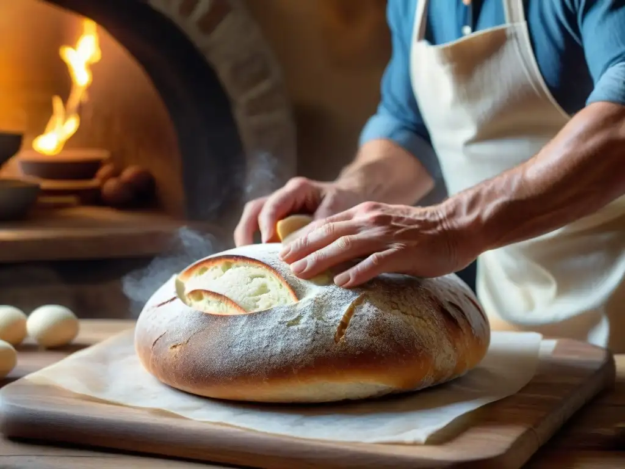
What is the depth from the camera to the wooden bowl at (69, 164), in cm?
286.7
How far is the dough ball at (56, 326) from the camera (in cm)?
127.4
